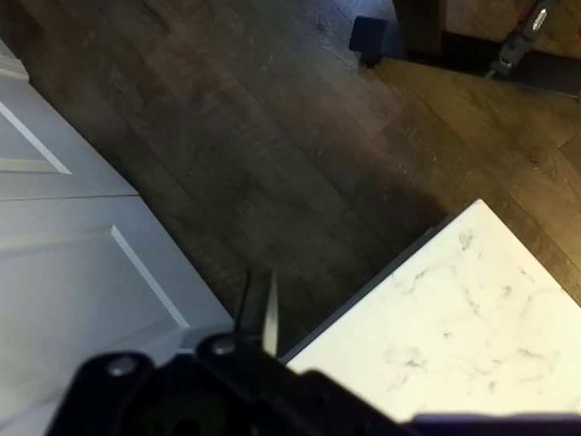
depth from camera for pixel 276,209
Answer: Close to 1577 millimetres.
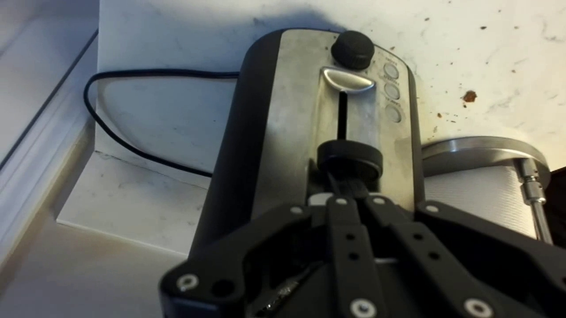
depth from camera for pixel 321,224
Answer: Close to 122 millimetres.
